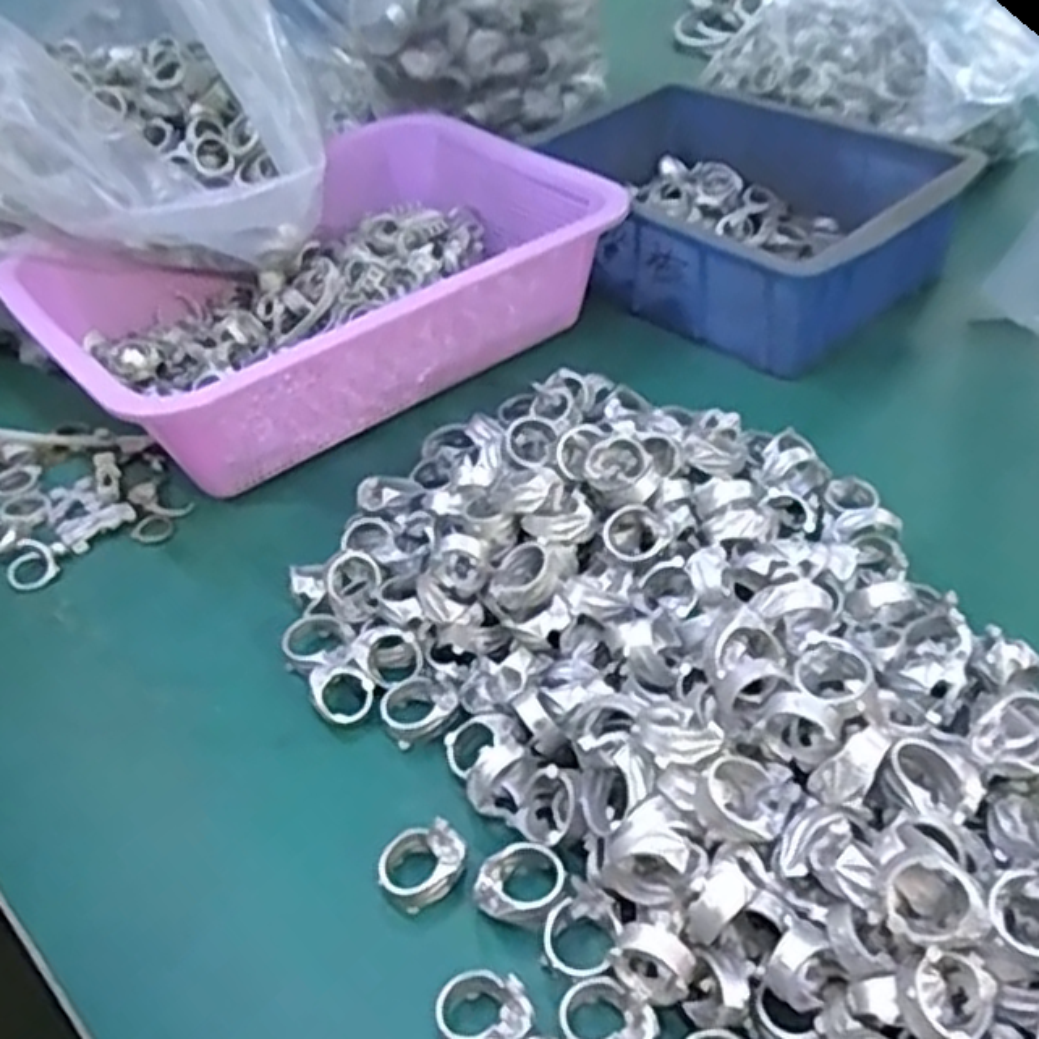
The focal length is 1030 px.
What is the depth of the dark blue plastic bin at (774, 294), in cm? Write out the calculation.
Opposite edges: (537, 146), (948, 246)
True span ≈ 26.1 cm
Apparent span = sqrt((948 - 537)^2 + (246 - 146)^2) = 423 px
Distance = focal length * true span / apparent span = 1030 * 26.1 / 423 = 63.6 cm
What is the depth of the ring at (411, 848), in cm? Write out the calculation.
Opposite edges: (456, 830), (387, 899)
True span ≈ 3.3 cm
Apparent span = sqrt((456 - 387)^2 + (899 - 830)^2) = 98 px
Distance = focal length * true span / apparent span = 1030 * 3.3 / 98 = 34.7 cm
